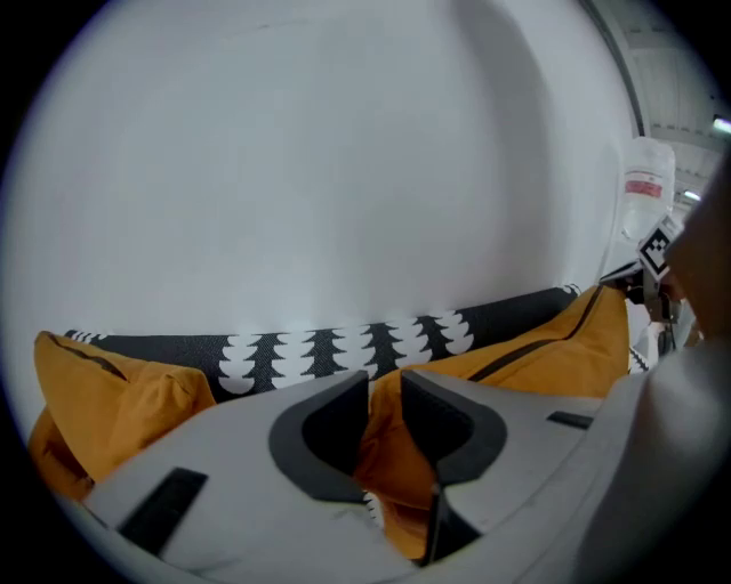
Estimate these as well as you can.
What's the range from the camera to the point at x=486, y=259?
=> 22.0 cm
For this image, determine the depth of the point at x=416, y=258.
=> 19.6 cm
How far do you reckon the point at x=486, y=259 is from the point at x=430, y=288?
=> 9.7 cm
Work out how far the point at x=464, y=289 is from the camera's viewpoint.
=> 23.3 cm
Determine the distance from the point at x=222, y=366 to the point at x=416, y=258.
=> 25.4 cm
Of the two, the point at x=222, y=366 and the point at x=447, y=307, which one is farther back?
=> the point at x=447, y=307
